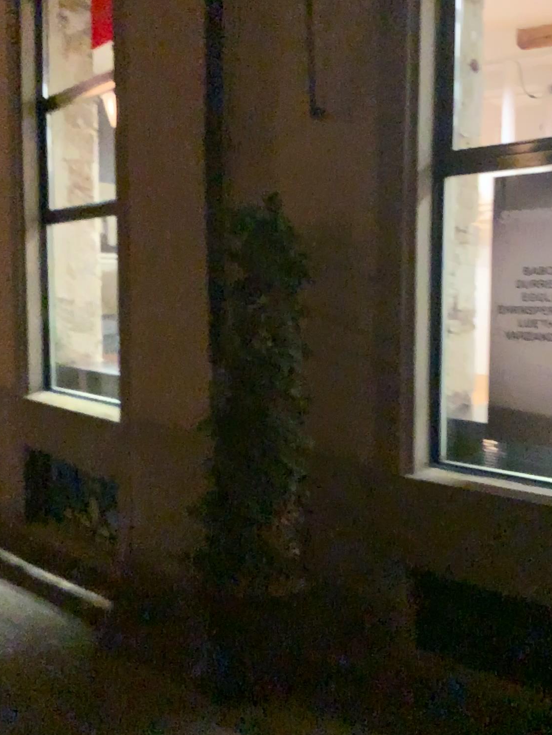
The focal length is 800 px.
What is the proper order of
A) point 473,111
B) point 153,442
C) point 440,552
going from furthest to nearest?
1. point 153,442
2. point 473,111
3. point 440,552

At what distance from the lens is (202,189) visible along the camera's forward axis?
4189 mm

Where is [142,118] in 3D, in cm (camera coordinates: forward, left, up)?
(459, 78, 145)

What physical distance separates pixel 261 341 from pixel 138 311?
4.88ft

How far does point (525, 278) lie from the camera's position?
3286mm

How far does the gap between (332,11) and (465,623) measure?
2778 mm

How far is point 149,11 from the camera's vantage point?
4.47 metres

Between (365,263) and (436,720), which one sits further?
(365,263)

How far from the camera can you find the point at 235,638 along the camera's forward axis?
346 centimetres

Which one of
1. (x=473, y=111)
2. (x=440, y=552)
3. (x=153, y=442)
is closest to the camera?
(x=440, y=552)

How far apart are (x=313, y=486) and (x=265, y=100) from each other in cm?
190

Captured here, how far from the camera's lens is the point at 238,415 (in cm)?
343

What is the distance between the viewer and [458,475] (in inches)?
136

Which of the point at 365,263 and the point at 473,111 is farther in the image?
the point at 473,111

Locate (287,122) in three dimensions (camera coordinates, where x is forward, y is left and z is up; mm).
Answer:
(3821, -55, 1185)

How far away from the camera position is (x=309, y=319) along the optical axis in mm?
3655

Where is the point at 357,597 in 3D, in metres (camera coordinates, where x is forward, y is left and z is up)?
(3.64, -0.37, -1.04)

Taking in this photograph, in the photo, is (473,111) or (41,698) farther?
(473,111)

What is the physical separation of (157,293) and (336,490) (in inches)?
63.6

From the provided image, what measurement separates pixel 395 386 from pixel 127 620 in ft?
6.33

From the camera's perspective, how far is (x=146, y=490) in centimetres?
474

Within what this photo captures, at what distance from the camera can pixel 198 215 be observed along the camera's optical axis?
4318mm

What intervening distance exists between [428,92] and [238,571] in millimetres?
2205
